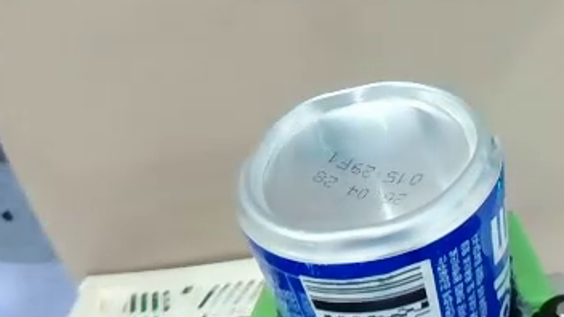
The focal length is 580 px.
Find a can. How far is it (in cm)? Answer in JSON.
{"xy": [374, 223], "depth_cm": 9.2}
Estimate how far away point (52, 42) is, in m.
0.423
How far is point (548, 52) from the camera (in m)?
0.427
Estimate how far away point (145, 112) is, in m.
0.446
